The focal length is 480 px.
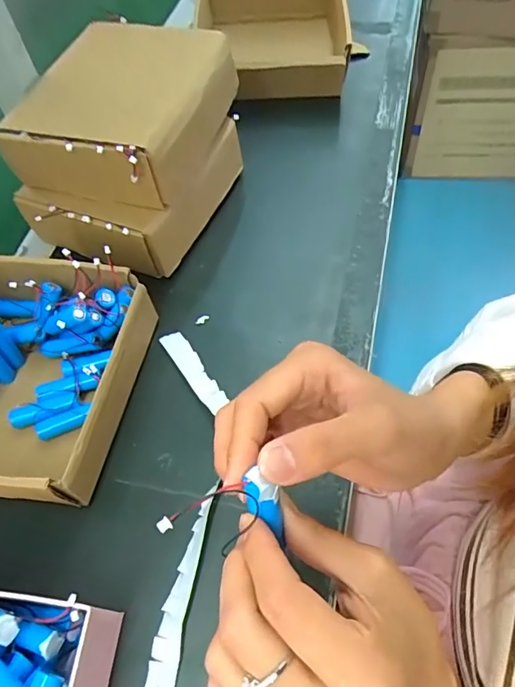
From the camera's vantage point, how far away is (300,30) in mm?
643

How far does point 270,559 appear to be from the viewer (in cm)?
17.3

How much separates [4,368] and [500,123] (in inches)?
65.46

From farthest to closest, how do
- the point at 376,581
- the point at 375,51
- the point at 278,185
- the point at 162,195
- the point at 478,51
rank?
the point at 478,51, the point at 375,51, the point at 278,185, the point at 162,195, the point at 376,581

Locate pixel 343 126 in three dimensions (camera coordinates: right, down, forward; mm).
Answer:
(103, -258, 581)

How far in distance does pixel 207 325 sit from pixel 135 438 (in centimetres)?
11.1

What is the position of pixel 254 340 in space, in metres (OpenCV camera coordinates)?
(-0.003, -0.002, 0.399)

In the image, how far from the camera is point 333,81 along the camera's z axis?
1.859 feet

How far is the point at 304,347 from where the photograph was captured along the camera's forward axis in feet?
0.738

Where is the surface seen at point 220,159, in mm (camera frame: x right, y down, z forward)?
(-35, -172, 456)

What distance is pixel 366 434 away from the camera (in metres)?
0.187

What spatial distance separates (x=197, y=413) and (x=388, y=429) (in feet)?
0.615

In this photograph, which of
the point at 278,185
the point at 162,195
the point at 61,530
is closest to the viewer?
the point at 61,530

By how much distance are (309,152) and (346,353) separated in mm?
274

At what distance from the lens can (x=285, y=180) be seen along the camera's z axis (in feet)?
1.695

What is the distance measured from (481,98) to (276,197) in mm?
1290

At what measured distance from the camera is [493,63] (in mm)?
1387

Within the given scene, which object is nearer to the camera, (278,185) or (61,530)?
(61,530)

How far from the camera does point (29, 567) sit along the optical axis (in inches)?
12.22

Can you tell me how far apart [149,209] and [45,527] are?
25.1cm

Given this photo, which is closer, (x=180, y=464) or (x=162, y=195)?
(x=180, y=464)

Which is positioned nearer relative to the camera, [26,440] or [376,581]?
[376,581]

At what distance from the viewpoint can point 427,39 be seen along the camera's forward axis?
1379mm
